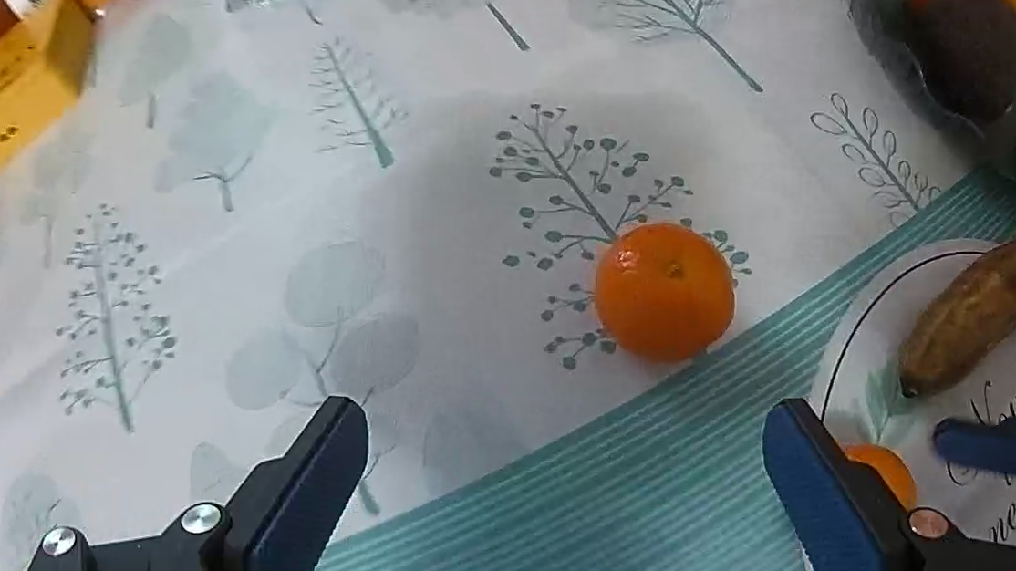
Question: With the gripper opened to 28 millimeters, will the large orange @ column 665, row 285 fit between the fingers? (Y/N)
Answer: N

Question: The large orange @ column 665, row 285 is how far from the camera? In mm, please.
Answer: 169

